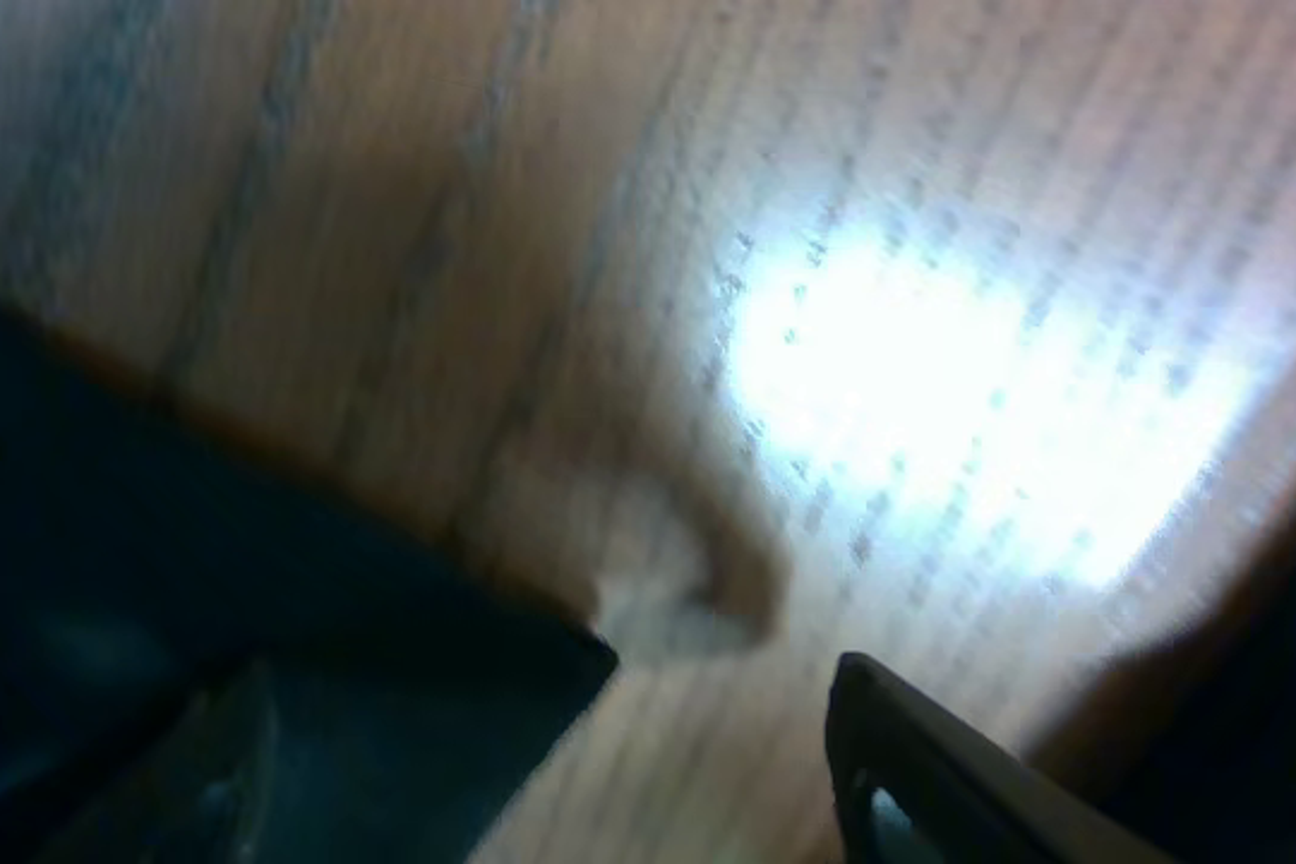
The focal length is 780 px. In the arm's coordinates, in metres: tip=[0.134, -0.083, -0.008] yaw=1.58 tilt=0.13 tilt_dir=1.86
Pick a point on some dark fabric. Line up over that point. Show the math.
Dark fabric: at (49, 562)
Going straight down, the gripper lands at: (548, 699)
Error right in the image ≈ -0.055 m
Error up in the image ≈ 0.024 m
Image right, in the arm's axes = (cos(yaw), sin(yaw)) = (cos(1.58), sin(1.58)) = (-0.009, 1.000)
Image up, in the arm's axes = (-sin(yaw), cos(yaw)) = (-1.000, -0.009)
Move = error right × image right + error up × image up = -0.055 × (-0.009, 1.000) + 0.024 × (-1.000, -0.009) = (-0.024, -0.055) m
Target = tip + move = (0.134, -0.083) + (-0.024, -0.055) = (0.110, -0.138) m
Length of the move = √((-0.024)² + (-0.055)²) = 0.060 m
Lined up before moving (within 0.02 m)? 0.060 ≥ 0.02, so no
